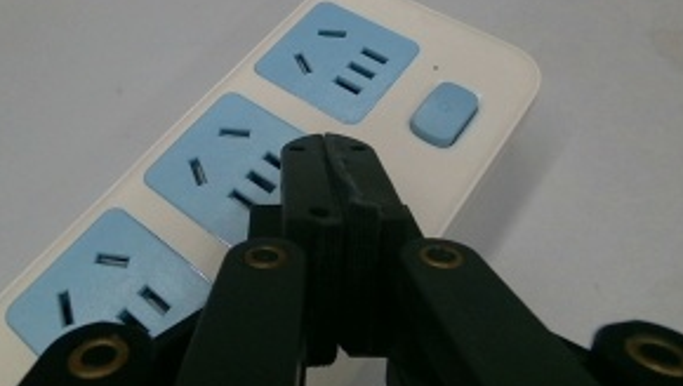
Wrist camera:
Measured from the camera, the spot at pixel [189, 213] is 115 mm away.
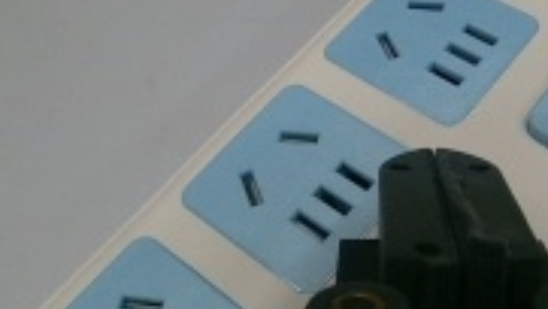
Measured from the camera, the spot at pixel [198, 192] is 127 mm away.
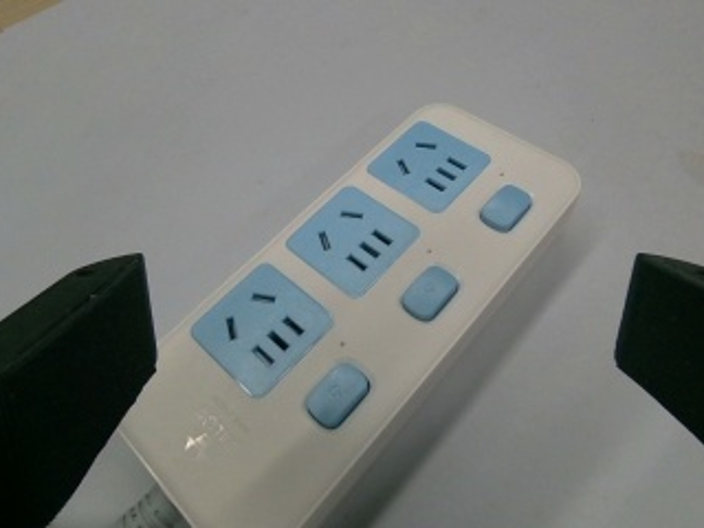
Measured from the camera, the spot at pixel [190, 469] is 128 mm away.
